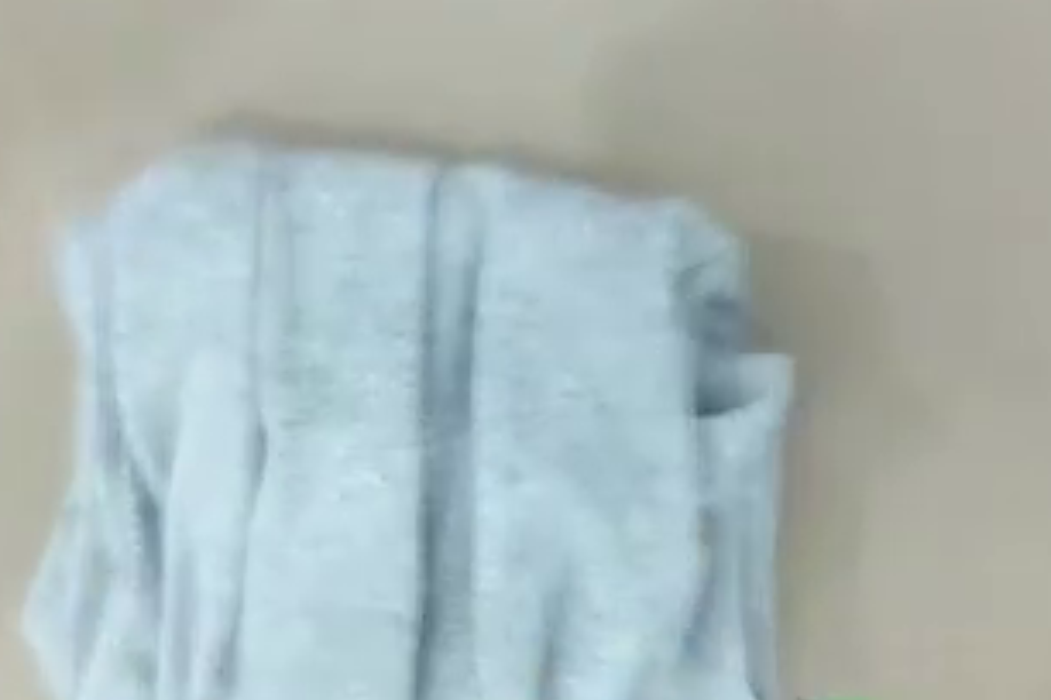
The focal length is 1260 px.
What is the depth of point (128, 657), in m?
0.29
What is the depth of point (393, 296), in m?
0.26
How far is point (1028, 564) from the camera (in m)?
0.29
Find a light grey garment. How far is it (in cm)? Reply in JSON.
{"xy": [413, 523], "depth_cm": 26.4}
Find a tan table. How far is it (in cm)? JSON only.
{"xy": [1049, 344], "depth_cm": 27.9}
